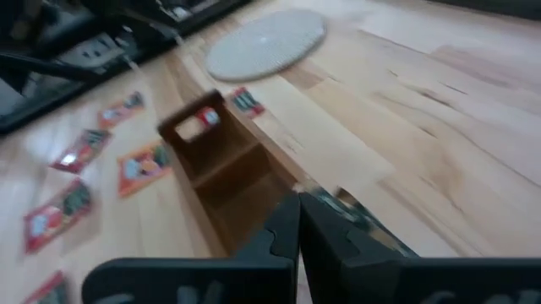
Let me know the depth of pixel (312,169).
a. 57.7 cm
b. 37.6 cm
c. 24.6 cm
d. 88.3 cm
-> c
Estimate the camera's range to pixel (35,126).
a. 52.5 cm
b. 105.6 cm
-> a
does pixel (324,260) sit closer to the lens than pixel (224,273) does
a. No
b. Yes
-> a
